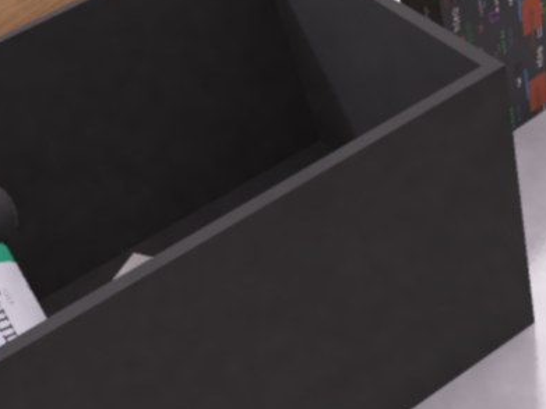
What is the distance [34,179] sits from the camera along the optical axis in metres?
0.656

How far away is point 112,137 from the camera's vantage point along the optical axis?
0.667 metres

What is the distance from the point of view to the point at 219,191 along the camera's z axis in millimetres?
744

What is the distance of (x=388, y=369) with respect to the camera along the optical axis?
49.9cm

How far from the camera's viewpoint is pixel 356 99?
61.6 cm

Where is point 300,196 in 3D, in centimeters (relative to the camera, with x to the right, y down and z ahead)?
(1.4, -0.4, 39.2)

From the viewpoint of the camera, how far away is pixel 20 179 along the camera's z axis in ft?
2.136

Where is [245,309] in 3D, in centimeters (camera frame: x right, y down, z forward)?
(-1.4, 5.3, 41.4)

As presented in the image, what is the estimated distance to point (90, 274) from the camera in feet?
2.372

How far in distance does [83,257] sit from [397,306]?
337mm

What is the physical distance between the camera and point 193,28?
0.650m

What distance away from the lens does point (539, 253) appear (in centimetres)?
59.5

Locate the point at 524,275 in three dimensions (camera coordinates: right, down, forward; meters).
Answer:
(0.164, 0.047, 0.516)
